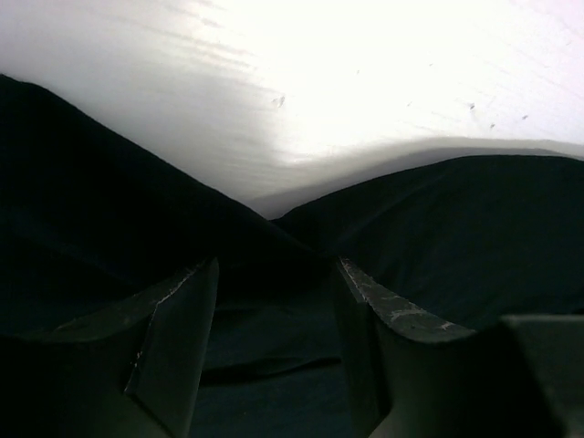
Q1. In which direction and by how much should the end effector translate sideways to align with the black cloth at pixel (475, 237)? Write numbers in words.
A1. Right by eleven centimetres.

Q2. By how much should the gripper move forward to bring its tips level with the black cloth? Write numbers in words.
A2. Four centimetres.

